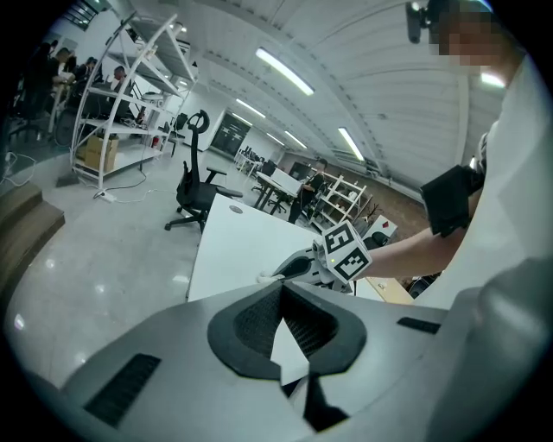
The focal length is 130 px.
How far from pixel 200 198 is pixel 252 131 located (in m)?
5.696

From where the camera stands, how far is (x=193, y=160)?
78.7cm

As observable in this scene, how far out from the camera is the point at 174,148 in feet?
9.212

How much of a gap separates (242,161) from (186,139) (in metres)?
2.902

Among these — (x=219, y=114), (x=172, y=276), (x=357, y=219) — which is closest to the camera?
(x=172, y=276)

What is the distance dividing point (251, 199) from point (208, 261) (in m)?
3.152

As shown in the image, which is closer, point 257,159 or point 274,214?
point 274,214

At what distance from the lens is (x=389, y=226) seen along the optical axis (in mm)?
2639

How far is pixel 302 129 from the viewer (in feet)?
14.255

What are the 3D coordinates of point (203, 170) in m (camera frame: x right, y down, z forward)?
(-2.216, -1.415, 3.365)

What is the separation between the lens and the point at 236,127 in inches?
199.59

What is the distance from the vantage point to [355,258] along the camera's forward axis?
0.629ft

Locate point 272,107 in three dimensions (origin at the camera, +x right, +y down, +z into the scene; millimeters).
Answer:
(-251, -3894, 3740)

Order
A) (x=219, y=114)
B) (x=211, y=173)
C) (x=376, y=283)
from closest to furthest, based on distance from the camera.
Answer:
(x=376, y=283) → (x=211, y=173) → (x=219, y=114)

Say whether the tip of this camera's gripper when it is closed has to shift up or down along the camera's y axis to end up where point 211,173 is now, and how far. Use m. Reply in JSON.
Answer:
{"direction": "up", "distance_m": 0.570}

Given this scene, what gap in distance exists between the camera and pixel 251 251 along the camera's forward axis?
1.126ft

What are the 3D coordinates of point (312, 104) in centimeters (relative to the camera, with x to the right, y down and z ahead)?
(82.0, -289.2, 263.5)

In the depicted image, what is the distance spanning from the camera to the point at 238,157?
5.539 metres

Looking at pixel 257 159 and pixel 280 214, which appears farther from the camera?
pixel 257 159

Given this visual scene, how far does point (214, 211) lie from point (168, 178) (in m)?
2.444

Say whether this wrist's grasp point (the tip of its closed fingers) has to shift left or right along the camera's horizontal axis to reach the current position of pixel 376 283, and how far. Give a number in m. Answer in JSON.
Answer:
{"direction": "right", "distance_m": 0.587}

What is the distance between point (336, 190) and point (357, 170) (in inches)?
43.71

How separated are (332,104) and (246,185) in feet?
11.066

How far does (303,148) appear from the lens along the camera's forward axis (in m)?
5.241

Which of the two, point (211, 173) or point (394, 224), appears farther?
point (394, 224)

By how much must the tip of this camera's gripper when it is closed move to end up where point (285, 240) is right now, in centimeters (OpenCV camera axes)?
(1.5, 3.3, 40.9)

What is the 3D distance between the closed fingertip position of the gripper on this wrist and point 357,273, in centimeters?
16.5
